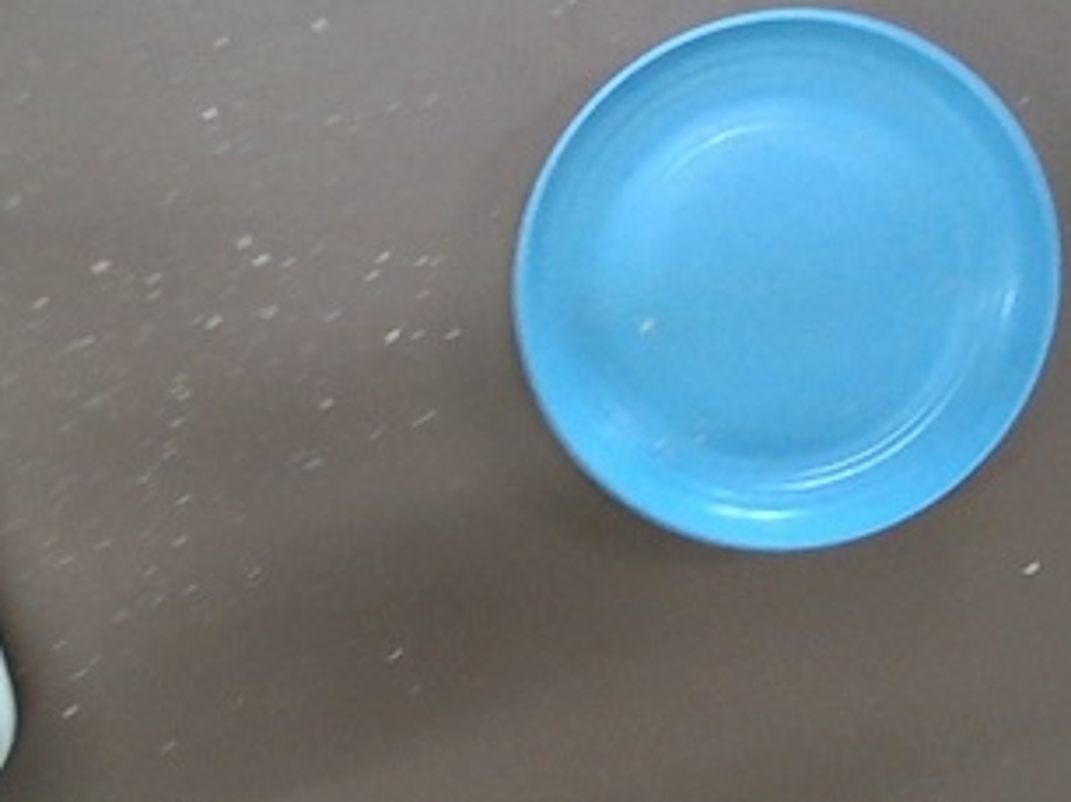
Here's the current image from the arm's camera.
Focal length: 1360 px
| depth of the blue plate at column 789, row 278 (centimetres) | 50.8 |
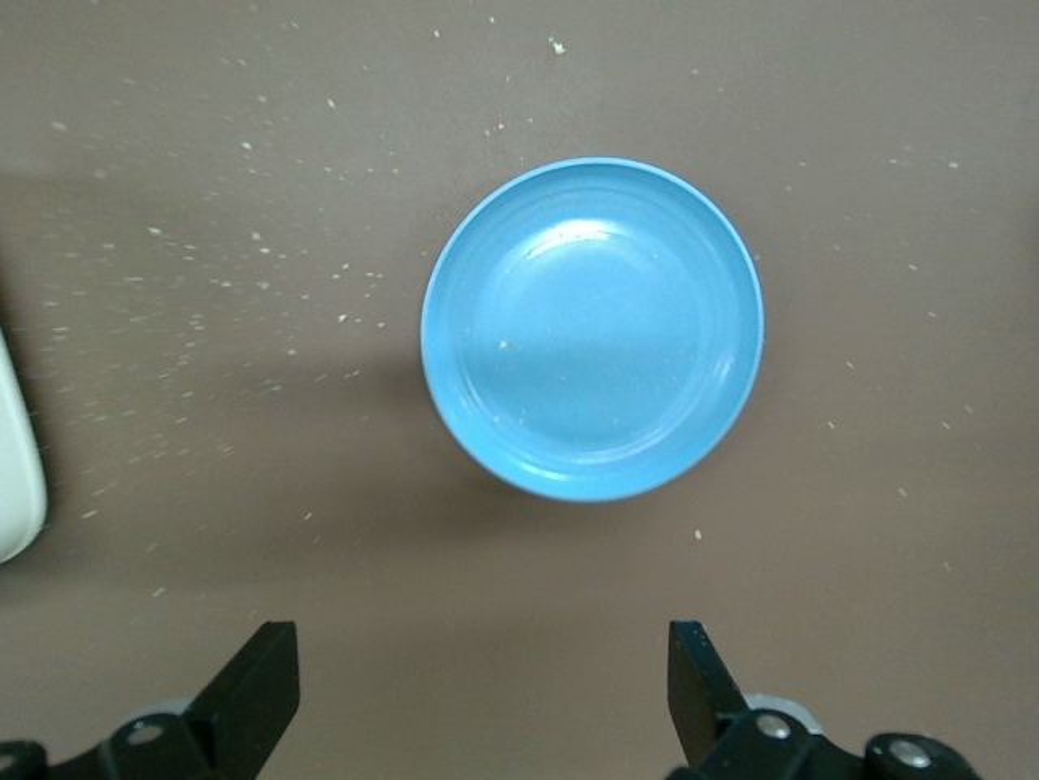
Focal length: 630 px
| depth of the blue plate at column 591, row 325 (centimetres) | 37.8 |
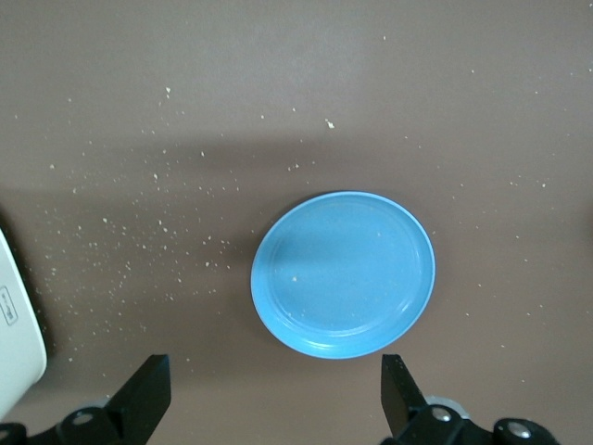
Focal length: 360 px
| depth of the white toaster at column 14, row 324 (centimetres) | 34.0 |
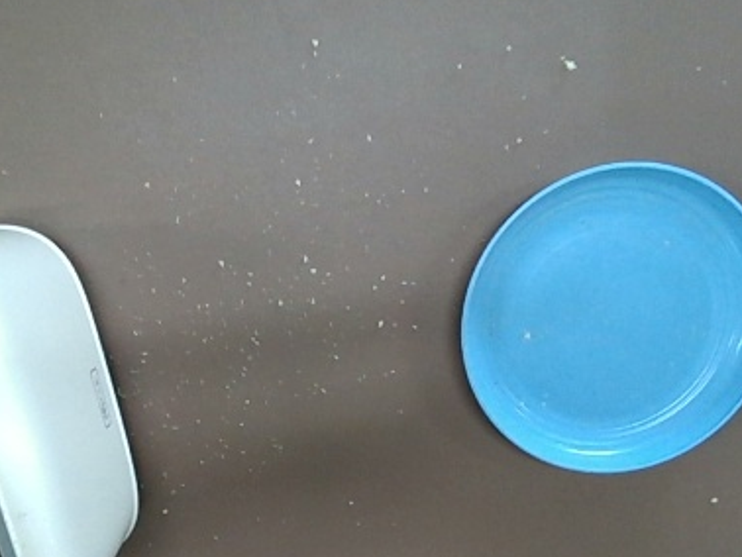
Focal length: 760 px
| depth of the blue plate at column 623, row 314 (centimetres) | 49.0 |
